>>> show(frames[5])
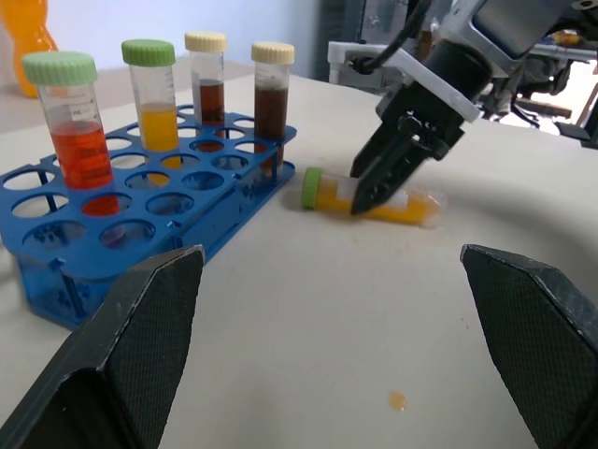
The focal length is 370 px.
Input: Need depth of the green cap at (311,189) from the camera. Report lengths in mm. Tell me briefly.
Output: The camera is 290 millimetres from the green cap at (311,189).
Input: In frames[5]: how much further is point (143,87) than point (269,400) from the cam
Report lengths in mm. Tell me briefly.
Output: by 87 millimetres
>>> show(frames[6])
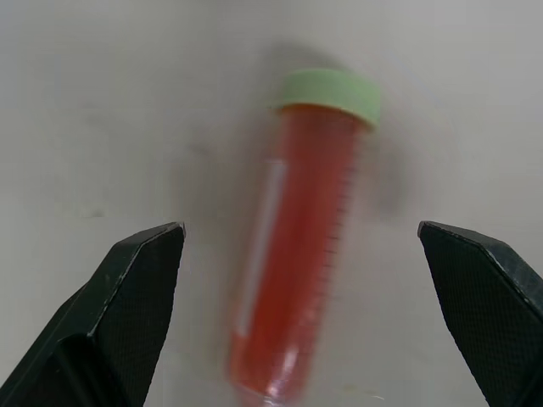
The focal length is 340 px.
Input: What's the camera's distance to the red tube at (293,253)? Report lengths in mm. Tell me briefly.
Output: That's 108 millimetres.
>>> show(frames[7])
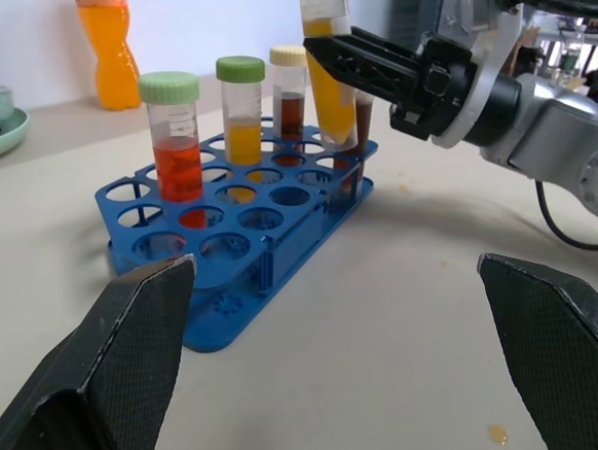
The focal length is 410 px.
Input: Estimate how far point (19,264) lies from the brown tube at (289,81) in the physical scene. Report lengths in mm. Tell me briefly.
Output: My estimate is 242 millimetres.
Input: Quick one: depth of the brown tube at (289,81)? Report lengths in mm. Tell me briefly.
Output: Around 339 millimetres.
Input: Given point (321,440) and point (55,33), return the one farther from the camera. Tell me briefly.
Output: Point (55,33) is more distant.
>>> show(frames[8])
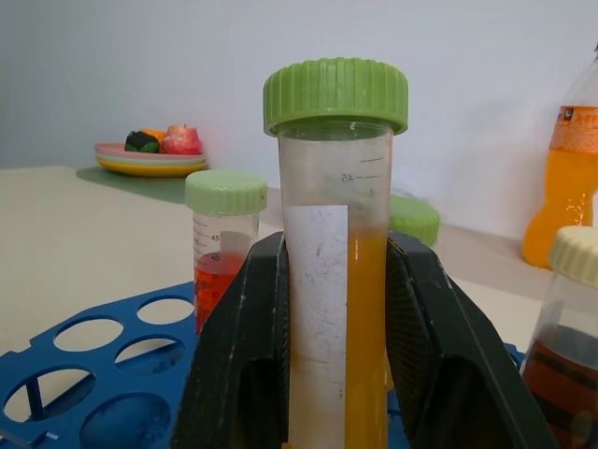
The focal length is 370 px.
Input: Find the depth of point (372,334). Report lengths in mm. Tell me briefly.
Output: About 82 millimetres from the camera.
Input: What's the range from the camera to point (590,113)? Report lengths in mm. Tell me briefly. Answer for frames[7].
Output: That's 255 millimetres.
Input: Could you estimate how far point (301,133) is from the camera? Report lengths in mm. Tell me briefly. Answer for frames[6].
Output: That's 109 millimetres.
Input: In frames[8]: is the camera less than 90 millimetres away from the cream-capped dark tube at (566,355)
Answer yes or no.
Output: No
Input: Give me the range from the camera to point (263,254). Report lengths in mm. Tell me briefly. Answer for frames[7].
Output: Roughly 230 millimetres.
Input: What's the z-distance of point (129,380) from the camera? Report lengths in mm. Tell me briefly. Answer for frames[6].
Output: 63 millimetres.
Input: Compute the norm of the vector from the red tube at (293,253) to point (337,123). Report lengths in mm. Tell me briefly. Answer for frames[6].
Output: They're about 44 millimetres apart.
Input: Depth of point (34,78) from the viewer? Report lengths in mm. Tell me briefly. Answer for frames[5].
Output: Close to 186 millimetres.
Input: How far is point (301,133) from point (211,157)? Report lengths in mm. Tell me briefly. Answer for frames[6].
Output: Roughly 37 millimetres in a straight line.
